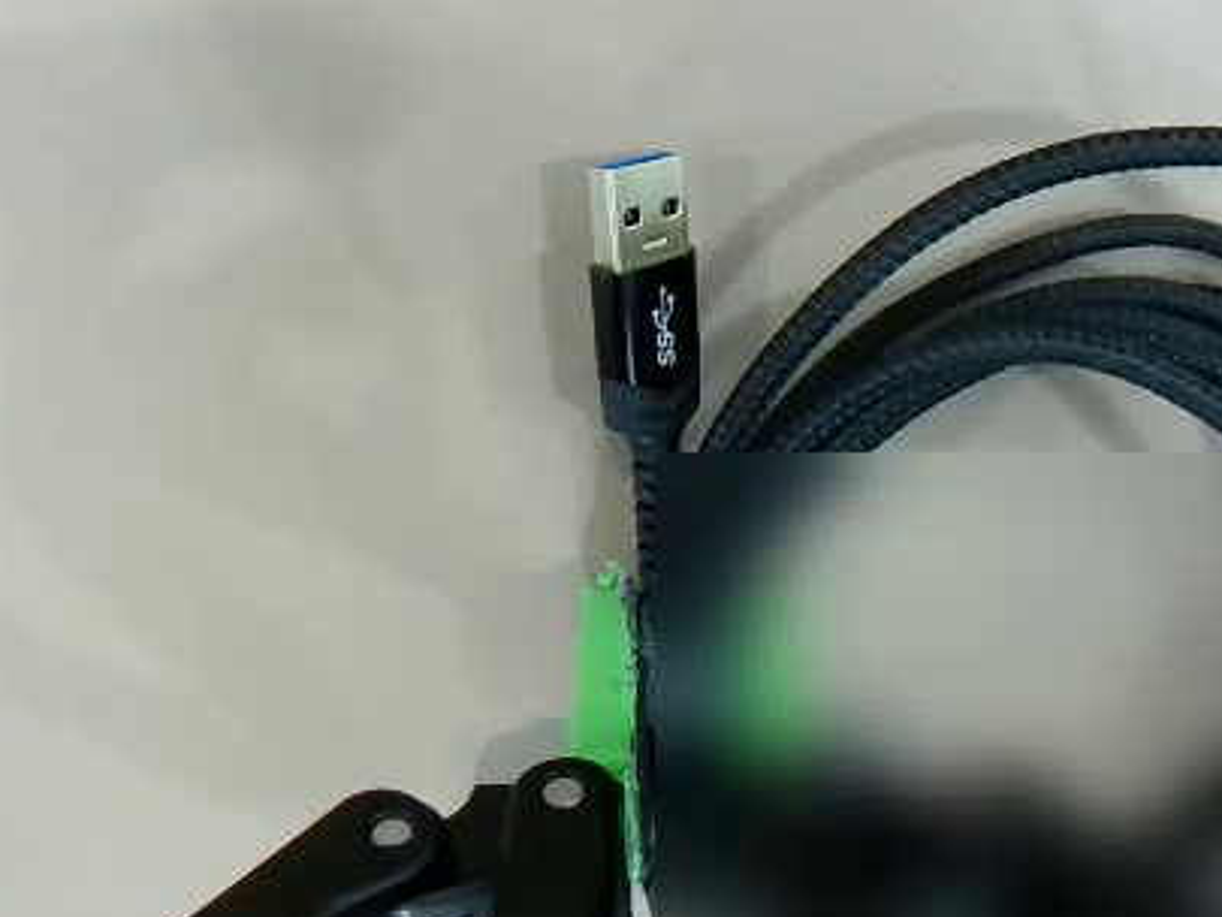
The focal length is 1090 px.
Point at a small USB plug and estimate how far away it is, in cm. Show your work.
Position in the image: (641, 221)
Endpoints: (592, 303), (695, 298)
Apparent size = √((695 − 592)² + (303 − 298)²) = 103 px
Real size ≈ 1.3 cm
Distance from the camera = focal length × real size ÷ apparent size = 1090 × 1.3 ÷ 103 = 13.8 cm
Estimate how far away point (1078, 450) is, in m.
0.153
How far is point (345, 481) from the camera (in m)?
0.152
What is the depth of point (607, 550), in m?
0.156
